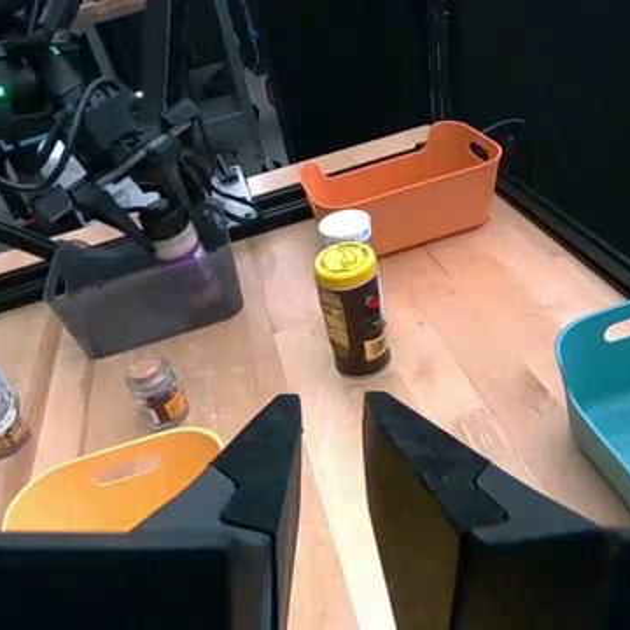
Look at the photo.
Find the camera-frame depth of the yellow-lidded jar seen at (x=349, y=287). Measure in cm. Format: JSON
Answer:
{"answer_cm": 42.9}
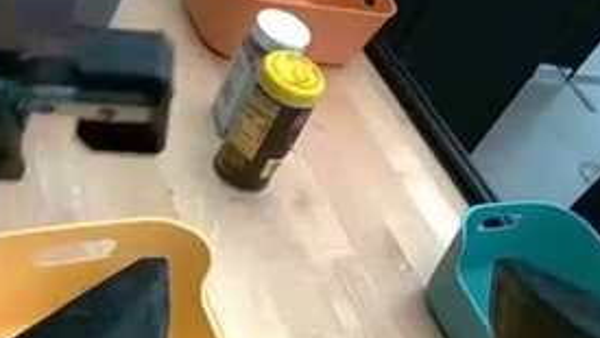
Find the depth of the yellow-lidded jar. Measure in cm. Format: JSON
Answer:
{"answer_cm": 50.1}
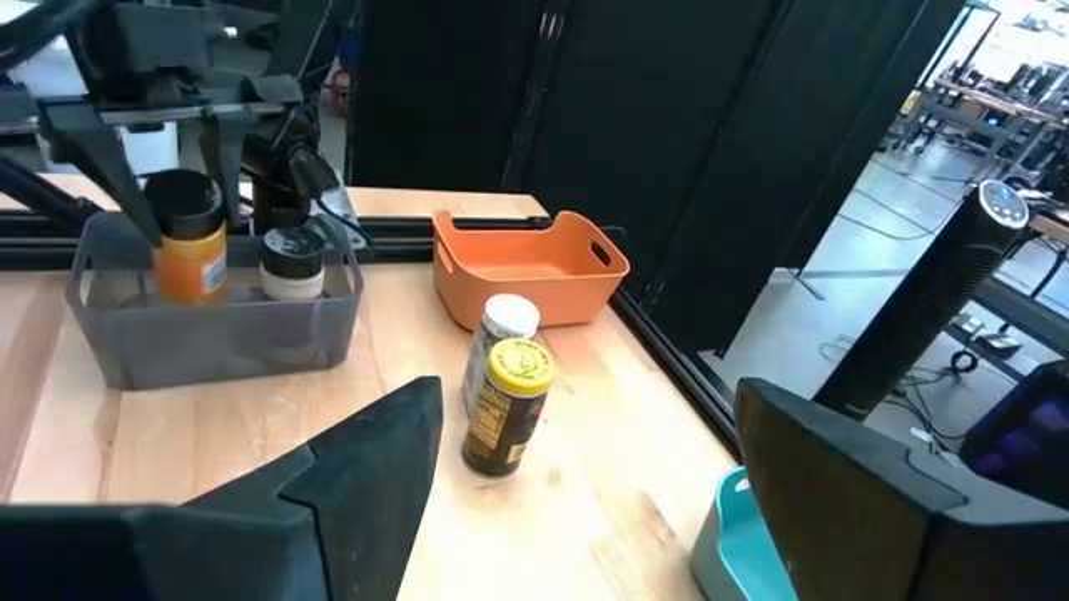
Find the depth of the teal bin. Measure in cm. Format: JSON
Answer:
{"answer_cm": 35.8}
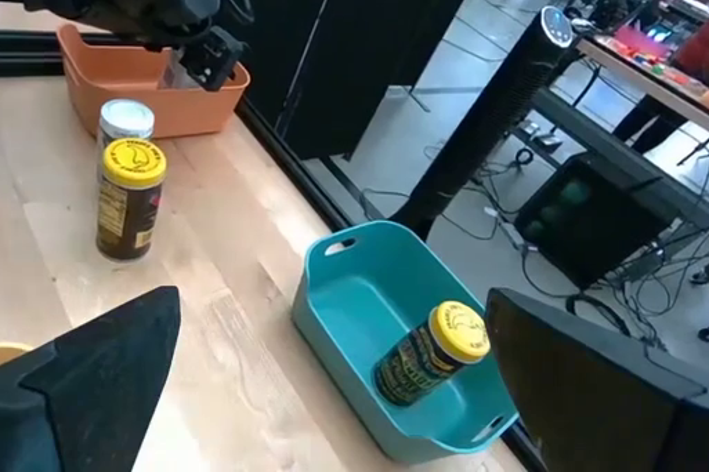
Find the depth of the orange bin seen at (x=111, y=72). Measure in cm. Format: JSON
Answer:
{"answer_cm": 56.9}
